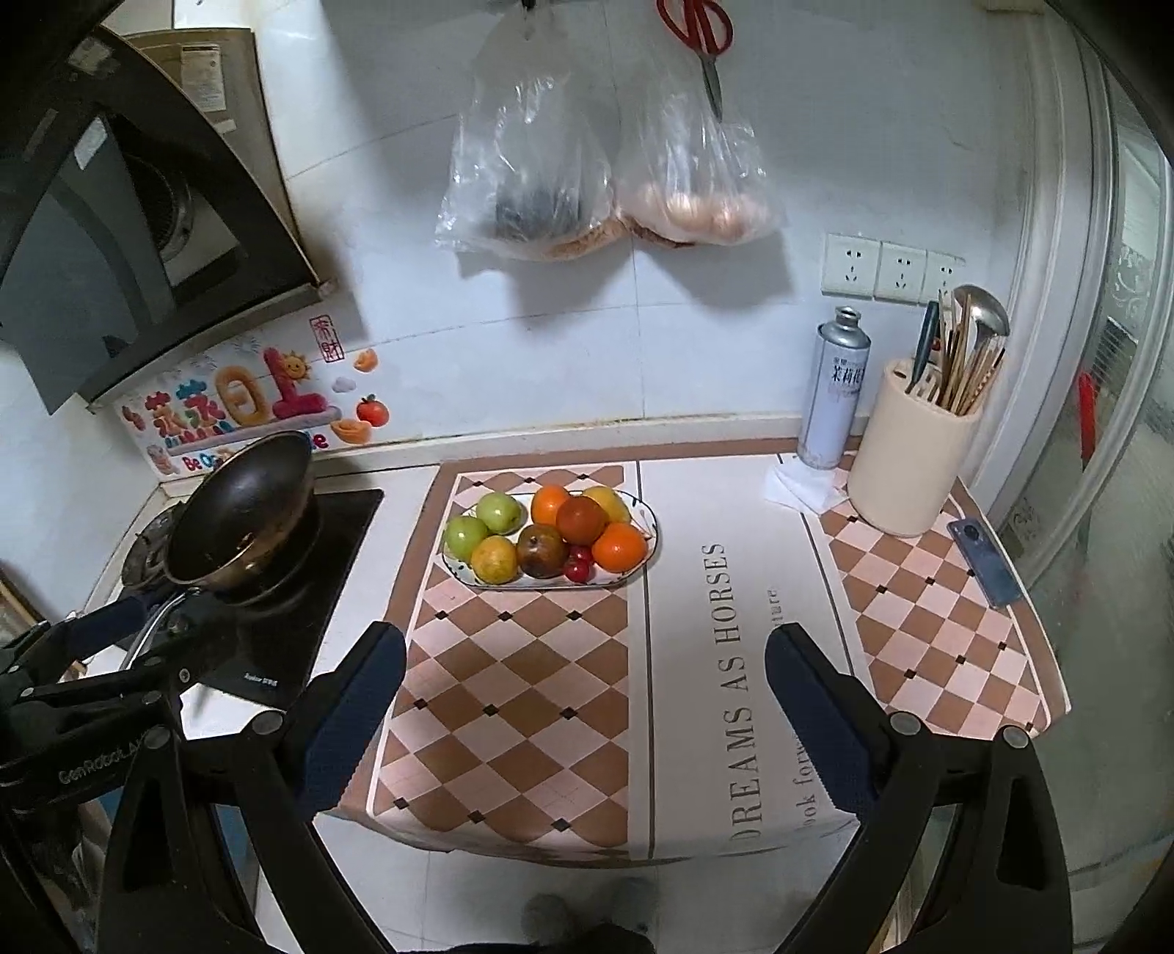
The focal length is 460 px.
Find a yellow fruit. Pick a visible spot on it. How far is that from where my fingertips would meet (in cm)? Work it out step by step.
Where the fingertips would meet: pixel (587, 623), depth ≈ 12.9 cm
Yellow fruit: pixel (494, 560), depth ≈ 51.0 cm
Forward = object depth − fingertip depth = 51.0 − 12.9 = 38.1 cm
Right of the fingertips ≈ -10.3 cm
Down from the fingertips ≈ 3.4 cm
Straight-line distance = √(forward² + right² + down²) = √(38.1² + (-10.3)² + 3.4²) = 39.6 cm
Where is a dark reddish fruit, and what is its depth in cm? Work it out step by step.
Position in the image: (541, 551)
Opposite edges: (532, 577), (551, 527)
Size in the image = √((551 − 532)² + (577 − 527)²) = 53 px
True size ≈ 6.2 cm
Distance = focal length × true size ÷ size in the image = 460 × 6.2 ÷ 53 = 53.8 cm
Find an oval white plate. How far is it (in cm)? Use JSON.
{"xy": [647, 524], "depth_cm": 56.9}
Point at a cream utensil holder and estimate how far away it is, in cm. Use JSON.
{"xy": [914, 452], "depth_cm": 43.7}
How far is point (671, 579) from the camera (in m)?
0.532
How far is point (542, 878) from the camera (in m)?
0.822
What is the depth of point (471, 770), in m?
0.387
